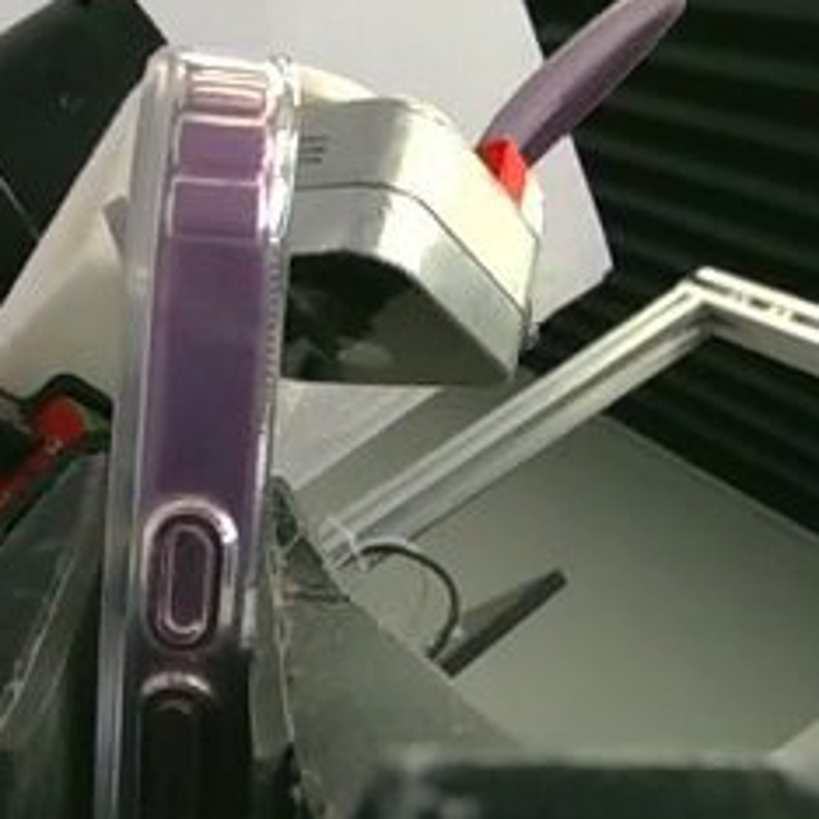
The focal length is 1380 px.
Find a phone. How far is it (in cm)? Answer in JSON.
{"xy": [218, 120], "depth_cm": 9.3}
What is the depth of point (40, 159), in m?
0.241
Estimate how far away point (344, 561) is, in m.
0.906
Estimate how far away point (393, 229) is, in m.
0.161
